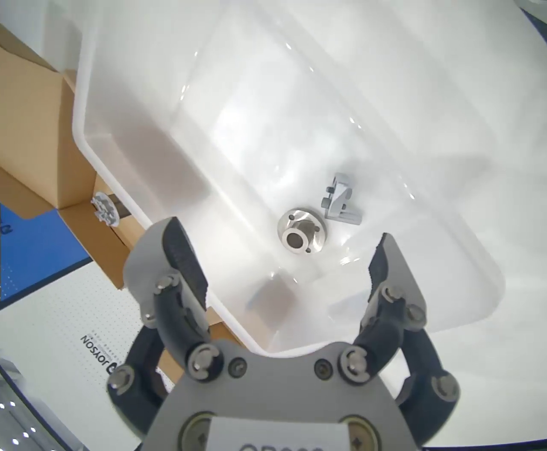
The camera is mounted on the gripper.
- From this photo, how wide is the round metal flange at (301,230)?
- About 0.052m
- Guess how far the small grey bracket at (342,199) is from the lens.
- About 0.182m
